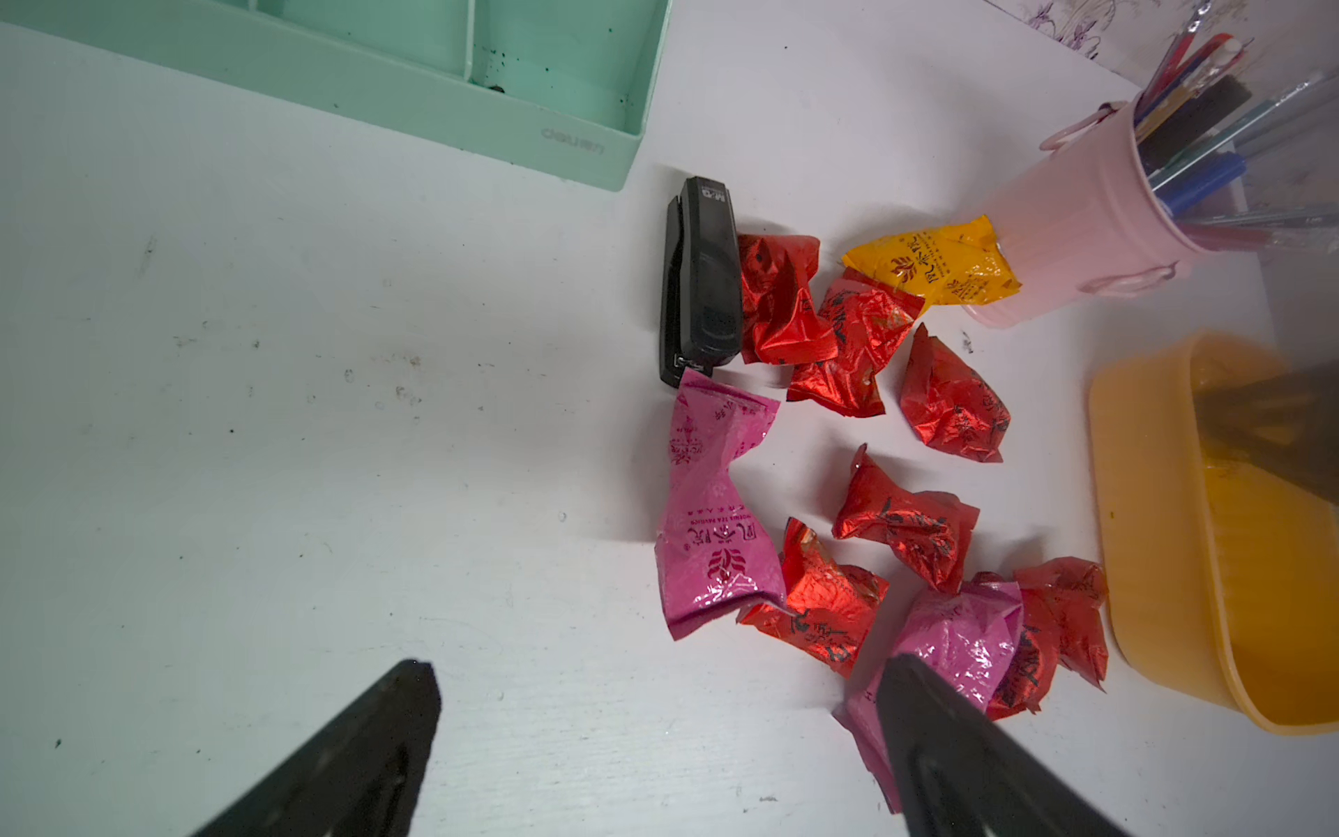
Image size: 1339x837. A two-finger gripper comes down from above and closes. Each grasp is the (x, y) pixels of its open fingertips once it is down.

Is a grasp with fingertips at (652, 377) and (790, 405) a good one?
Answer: Yes

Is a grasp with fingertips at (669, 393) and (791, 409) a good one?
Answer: Yes

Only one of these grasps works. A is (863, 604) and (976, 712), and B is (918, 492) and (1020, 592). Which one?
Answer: A

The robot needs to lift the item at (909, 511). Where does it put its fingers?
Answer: [[879, 564], [956, 485]]

